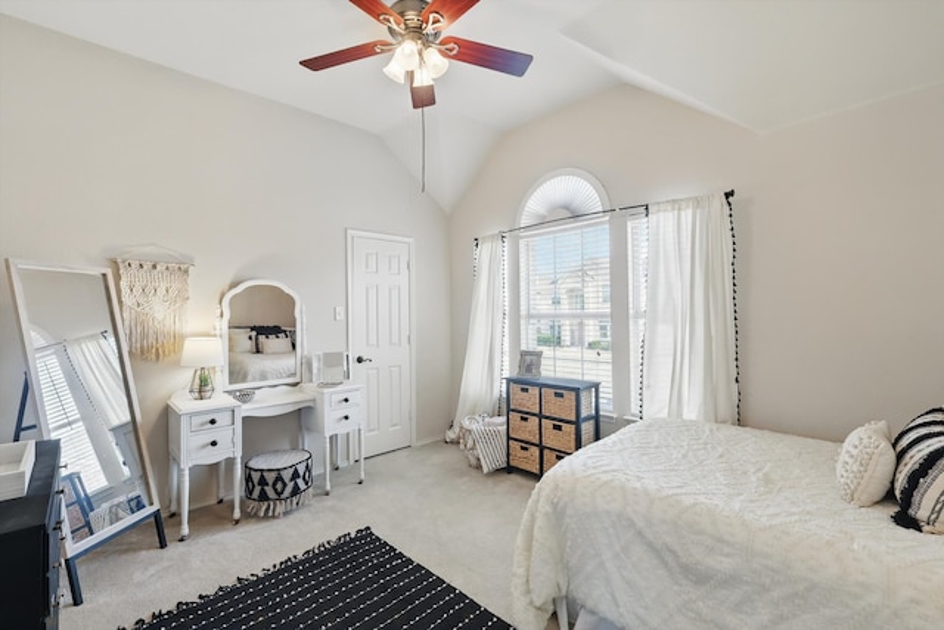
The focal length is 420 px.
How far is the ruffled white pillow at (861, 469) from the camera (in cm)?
147.2
